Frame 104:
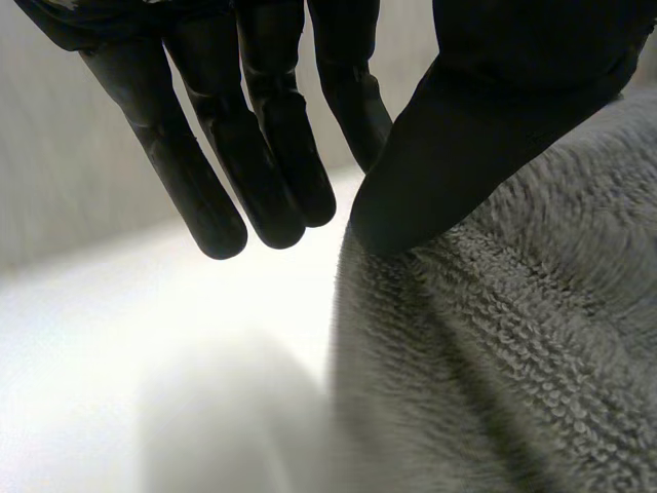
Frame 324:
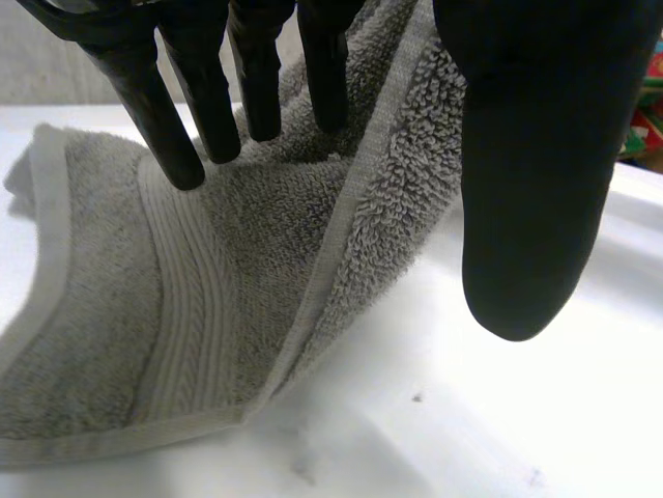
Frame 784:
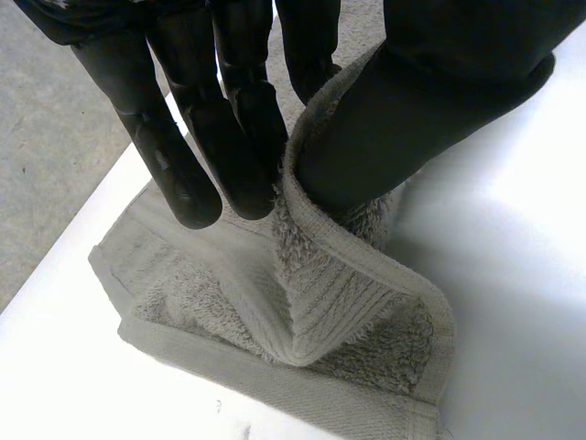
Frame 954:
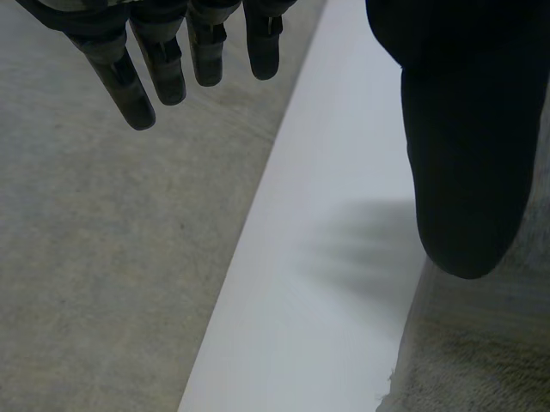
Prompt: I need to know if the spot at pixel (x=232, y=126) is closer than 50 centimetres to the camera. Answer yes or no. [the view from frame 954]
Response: No

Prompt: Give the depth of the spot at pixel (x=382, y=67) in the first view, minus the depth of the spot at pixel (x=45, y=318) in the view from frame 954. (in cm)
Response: 23.9 centimetres

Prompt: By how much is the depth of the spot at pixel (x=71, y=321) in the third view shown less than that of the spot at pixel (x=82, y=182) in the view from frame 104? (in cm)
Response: 9.7 centimetres

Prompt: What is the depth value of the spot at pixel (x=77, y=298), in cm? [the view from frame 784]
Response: 47.9 centimetres

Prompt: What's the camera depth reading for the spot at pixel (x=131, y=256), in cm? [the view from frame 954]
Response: 52.2 centimetres

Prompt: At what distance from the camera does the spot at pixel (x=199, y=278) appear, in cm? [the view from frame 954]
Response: 56.6 centimetres

